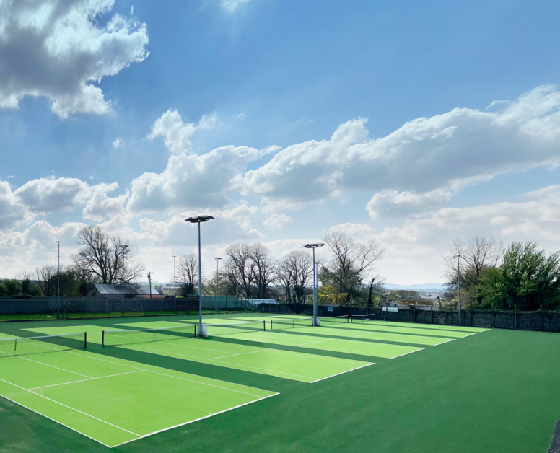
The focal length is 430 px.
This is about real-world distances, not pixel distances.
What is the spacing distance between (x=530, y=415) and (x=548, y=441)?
215cm

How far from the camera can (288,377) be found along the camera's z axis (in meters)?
15.8

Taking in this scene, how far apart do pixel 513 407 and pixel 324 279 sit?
6617 cm

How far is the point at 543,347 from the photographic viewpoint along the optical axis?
26.6 meters

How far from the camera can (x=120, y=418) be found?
10675 millimetres

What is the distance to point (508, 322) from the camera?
131 feet

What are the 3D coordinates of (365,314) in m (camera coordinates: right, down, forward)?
(9.90, 10.28, 49.19)

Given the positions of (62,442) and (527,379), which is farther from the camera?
(527,379)

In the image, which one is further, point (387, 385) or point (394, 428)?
point (387, 385)

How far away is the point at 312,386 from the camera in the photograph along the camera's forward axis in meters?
14.4

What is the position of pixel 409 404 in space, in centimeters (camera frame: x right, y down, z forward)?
(382, 526, 1251)

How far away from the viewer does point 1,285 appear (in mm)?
63852

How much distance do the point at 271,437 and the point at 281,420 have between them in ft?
3.87

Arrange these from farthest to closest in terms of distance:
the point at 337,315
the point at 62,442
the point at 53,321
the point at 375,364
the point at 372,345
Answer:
the point at 337,315, the point at 53,321, the point at 372,345, the point at 375,364, the point at 62,442

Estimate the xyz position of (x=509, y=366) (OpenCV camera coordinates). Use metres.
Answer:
(10.44, 6.39, 19.34)

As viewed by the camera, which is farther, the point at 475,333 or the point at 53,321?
the point at 53,321

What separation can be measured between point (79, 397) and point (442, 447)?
10140mm

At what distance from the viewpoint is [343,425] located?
10424mm

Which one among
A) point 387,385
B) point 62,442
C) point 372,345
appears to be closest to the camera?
point 62,442

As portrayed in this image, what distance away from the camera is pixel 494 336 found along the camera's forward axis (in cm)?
3275

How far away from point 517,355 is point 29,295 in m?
60.9

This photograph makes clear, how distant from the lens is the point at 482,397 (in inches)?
538

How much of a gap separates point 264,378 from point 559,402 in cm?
960
